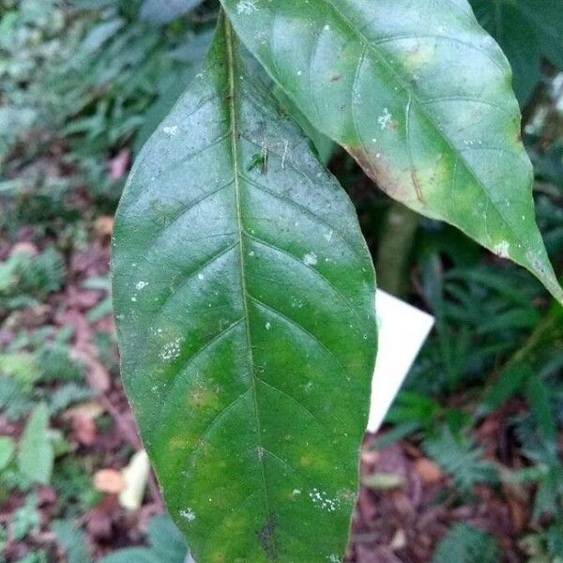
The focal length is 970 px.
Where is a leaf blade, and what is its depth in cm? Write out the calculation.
Position in the image: (245, 322)
Endpoints: (222, 25), (271, 558)
Span in pixels = √((271 - 222)² + (558 - 25)²) = 535 px
Real span ≈ 16.8 cm
Depth = focal length × real span / span in pixels = 970 × 16.8 / 535 = 30.5 cm
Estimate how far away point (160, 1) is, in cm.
37.8
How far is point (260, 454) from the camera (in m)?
0.303
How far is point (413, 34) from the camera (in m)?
0.295
